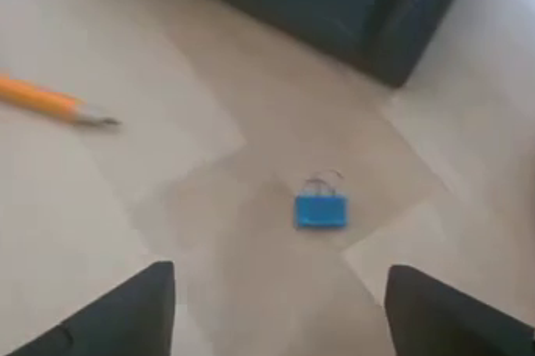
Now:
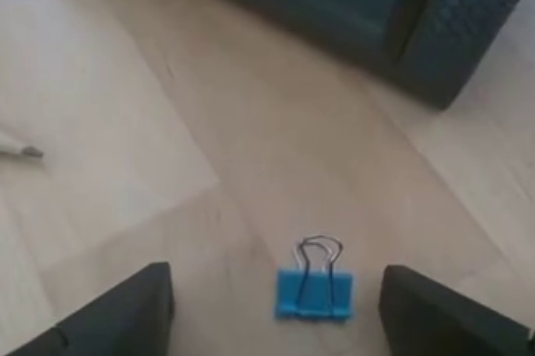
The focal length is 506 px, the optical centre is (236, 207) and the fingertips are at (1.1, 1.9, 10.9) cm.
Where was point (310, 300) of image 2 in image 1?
[318, 215]
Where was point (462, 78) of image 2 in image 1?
[410, 67]
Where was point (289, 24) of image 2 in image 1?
[286, 29]
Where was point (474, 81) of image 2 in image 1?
[420, 69]
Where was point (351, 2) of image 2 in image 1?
[332, 14]
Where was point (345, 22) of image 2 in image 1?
[328, 28]
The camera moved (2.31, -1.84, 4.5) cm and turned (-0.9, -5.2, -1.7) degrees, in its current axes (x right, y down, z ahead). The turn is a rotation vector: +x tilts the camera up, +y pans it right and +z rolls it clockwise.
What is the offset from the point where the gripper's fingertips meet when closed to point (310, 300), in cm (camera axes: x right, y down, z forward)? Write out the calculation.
Match in image 1: (318, 215)
Lens distortion: small
Corrected for the turn = (318, 215) rotated by (0.9, 5.2, 1.7) degrees = (366, 210)
Disparity in y = 210 − 300 = -90 px
Pixels from centre = 210 − 207 = 3 px
Depth = (focal length × move down − pixels from centre × move ahead) / disparity = (506 × (-1.84) − 3 × 4.5) / (-90) = (-931.04 − 13.5) / (-90) = -944.54 / (-90) = 10.5 cm
Right of the camera = (x − centre x) × depth / focal length = (310 − 236) × 10.5 / 506 = 1.5 cm
Down from the camera = (y − centre y) × depth / focal length = (300 − 207) × 10.5 / 506 = 1.9 cm
Offset = (right, down, depth) − fingertips = (1.5, 1.9, 10.5) − (1.1, 1.9, 10.9) = (0.4, 0.0, -0.4) cm
Would the fingertips close on that exact spot? yes
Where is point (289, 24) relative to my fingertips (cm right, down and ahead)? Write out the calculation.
Match in image 1: (286, 29)
Lens distortion: small
Corrected for the turn = (286, 29) rotated by (0.9, 5.2, 1.7) degrees = (339, 20)
Disparity in x = 339 − 289 = 50 px
Pixels from centre = 339 − 236 = 103 px
Depth = (focal length × move right − pixels from centre × move ahead) / disparity = (506 × 2.31 − 103 × 4.5) / 50 = (1168.86 − 463.5) / 50 = 705.36 / 50 = 14.1 cm
Right of the camera = (x − centre x) × depth / focal length = (289 − 236) × 14.1 / 506 = 1.5 cm
Down from the camera = (y − centre y) × depth / focal length = (24 − 207) × 14.1 / 506 = -5.1 cm
Offset = (right, down, depth) − fingertips = (1.5, -5.1, 14.1) − (1.1, 1.9, 10.9) = (0.4, -7.0, 3.2) cm
Would the fingertips close on that exact spot? no
